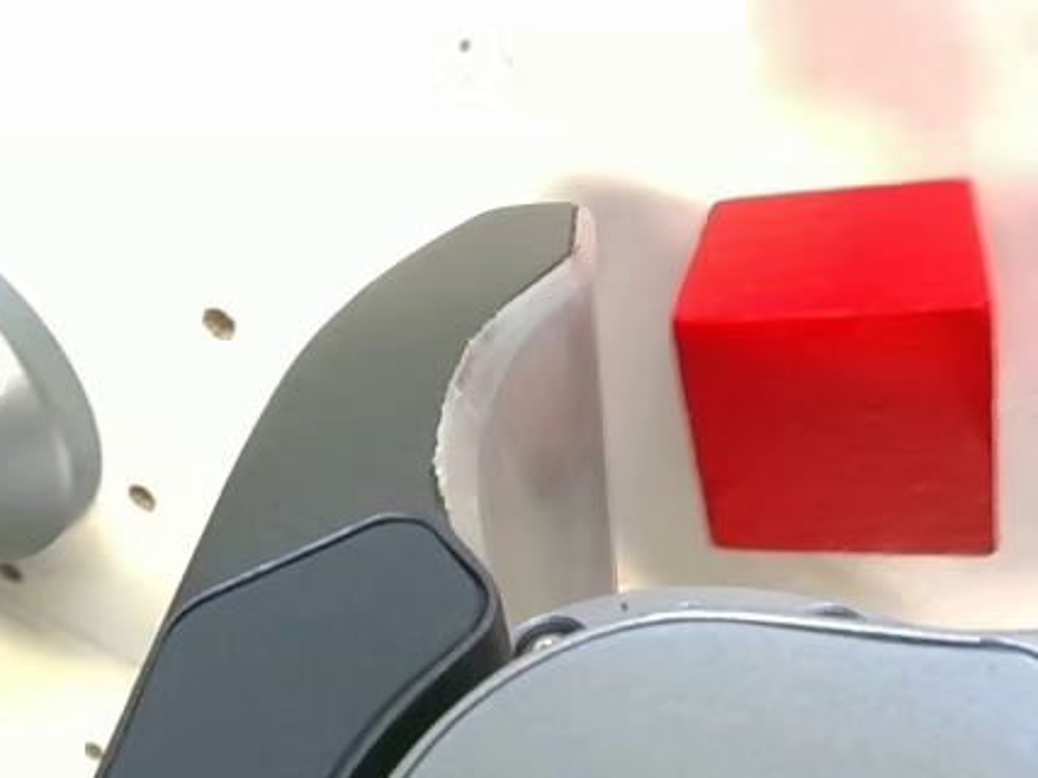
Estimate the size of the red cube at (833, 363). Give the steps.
Physical size ≈ 5.4 cm
Edges: (828, 194), (839, 551)
Apparent size = √((839 - 828)² + (551 - 194)²) = 357 px
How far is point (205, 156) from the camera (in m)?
0.184
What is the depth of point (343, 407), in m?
0.087
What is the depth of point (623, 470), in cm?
19.5
